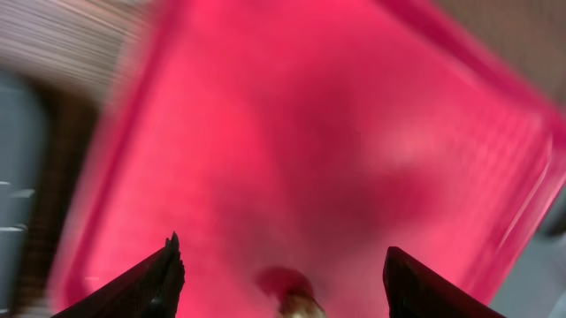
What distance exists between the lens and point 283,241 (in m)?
0.232

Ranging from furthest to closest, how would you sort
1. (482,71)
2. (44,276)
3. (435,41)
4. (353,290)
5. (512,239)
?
(512,239) > (353,290) > (482,71) > (435,41) > (44,276)

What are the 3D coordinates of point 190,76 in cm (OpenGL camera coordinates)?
(-5.7, 5.1, -17.5)

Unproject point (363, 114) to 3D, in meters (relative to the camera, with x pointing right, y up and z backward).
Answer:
(0.061, 0.035, -0.221)

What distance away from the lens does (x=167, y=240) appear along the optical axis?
0.201m

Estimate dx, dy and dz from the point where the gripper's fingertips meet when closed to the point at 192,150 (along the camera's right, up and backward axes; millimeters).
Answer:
(-59, 40, -93)

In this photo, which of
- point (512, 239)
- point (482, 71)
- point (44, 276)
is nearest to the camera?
point (44, 276)

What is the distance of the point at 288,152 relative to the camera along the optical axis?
211 millimetres

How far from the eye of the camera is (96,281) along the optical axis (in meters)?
0.194

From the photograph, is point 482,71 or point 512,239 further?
point 512,239

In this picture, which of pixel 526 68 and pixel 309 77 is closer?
pixel 309 77

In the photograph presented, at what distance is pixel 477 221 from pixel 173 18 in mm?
333

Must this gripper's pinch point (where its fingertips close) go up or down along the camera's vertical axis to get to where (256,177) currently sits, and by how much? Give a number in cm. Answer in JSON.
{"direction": "up", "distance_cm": 2.1}

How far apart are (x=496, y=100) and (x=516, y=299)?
0.242 meters

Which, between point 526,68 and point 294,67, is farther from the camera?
point 526,68

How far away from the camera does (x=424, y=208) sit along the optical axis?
27.0cm

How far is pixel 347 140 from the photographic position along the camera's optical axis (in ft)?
0.732

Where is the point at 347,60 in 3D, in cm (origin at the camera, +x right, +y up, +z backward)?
(4.5, 7.1, -20.4)

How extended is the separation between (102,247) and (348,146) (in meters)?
0.188

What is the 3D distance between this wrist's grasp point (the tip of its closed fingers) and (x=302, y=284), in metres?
0.174

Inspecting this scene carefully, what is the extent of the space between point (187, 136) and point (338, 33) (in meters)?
0.124

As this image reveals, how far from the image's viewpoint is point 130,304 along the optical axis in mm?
66

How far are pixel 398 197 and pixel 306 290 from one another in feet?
0.382

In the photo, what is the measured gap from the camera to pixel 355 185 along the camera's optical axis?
0.781 ft

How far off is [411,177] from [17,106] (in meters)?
0.280

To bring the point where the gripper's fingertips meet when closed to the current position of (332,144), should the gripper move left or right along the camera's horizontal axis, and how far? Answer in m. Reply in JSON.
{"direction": "right", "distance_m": 0.038}

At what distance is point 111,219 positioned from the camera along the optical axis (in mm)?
185
